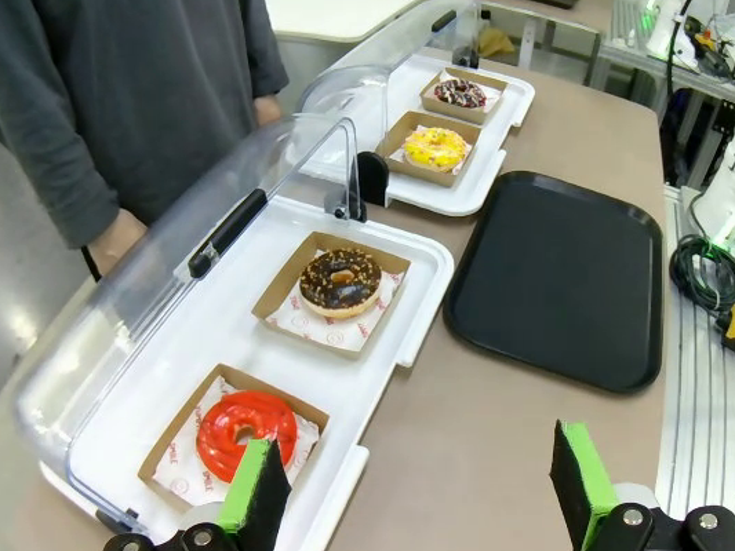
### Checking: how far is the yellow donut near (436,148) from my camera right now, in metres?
Roughly 0.737 m.

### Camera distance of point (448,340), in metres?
Roughly 0.539 m.

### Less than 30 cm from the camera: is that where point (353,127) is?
No.

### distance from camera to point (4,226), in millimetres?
Roughly 1961 mm.

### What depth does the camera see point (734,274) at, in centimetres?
Roughly 76.5 cm.

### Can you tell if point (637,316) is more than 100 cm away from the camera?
No.

